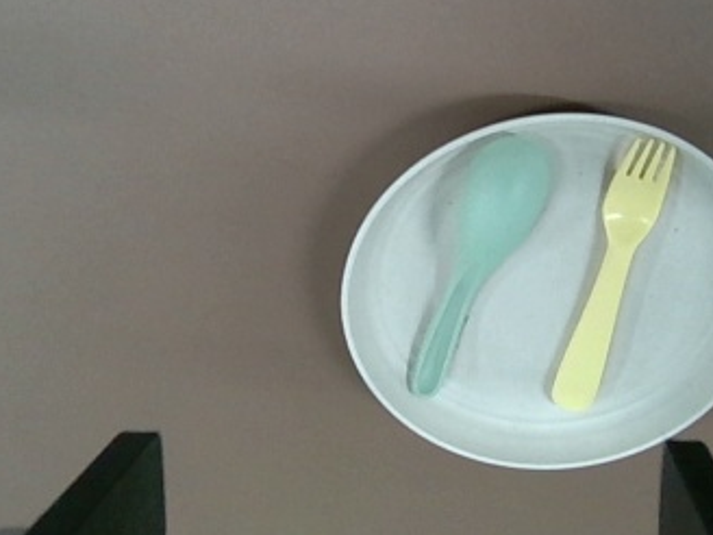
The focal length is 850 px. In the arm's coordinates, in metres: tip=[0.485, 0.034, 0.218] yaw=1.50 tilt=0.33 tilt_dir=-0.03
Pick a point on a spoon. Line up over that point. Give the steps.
Spoon: pixel (507, 190)
Spot straight below the gripper: (433, 101)
Offset right in the image: about 0.031 m
Offset up in the image: about -0.033 m
Image right, in the arm's axes = (cos(yaw), sin(yaw)) = (cos(1.50), sin(1.50)) = (0.071, 0.997)
Image up, in the arm's axes = (-sin(yaw), cos(yaw)) = (-0.997, 0.071)
Move = offset right * image right + offset up * image up = 0.031 * (0.071, 0.997) + (-0.033) * (-0.997, 0.071) = (0.035, 0.029) m
New position = tip + move = (0.485, 0.034) + (0.035, 0.029) = (0.520, 0.063) m
Distance to move = sqrt(0.035^2 + 0.029^2) = 0.045 m
Already lined up (within 0.02 m)? 0.045 >= 0.02, so no
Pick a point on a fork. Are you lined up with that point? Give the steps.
Fork: pixel (631, 203)
Spot straight below the gripper: (433, 101)
Offset right in the image: about 0.088 m
Offset up in the image: about -0.048 m
Image right, in the arm's axes = (cos(yaw), sin(yaw)) = (cos(1.50), sin(1.50)) = (0.071, 0.997)
Image up, in the arm's axes = (-sin(yaw), cos(yaw)) = (-0.997, 0.071)
Move = offset right * image right + offset up * image up = 0.088 * (0.071, 0.997) + (-0.048) * (-0.997, 0.071) = (0.054, 0.084) m
New position = tip + move = (0.485, 0.034) + (0.054, 0.084) = (0.539, 0.118) m
Distance to move = sqrt(0.054^2 + 0.084^2) = 0.100 m
Lined up (within 0.02 m)? 0.100 >= 0.02, so no
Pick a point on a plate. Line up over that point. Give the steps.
Plate: pixel (694, 309)
Spot straight below the gripper: (433, 101)
Offset right in the image: about 0.124 m
Offset up in the image: about -0.112 m
Image right, in the arm's axes = (cos(yaw), sin(yaw)) = (cos(1.50), sin(1.50)) = (0.071, 0.997)
Image up, in the arm's axes = (-sin(yaw), cos(yaw)) = (-0.997, 0.071)
Move = offset right * image right + offset up * image up = 0.124 * (0.071, 0.997) + (-0.112) * (-0.997, 0.071) = (0.120, 0.116) m
New position = tip + move = (0.485, 0.034) + (0.120, 0.116) = (0.605, 0.150) m
Distance to move = sqrt(0.120^2 + 0.116^2) = 0.167 m
Already lined up (within 0.02 m)? 0.167 >= 0.02, so no
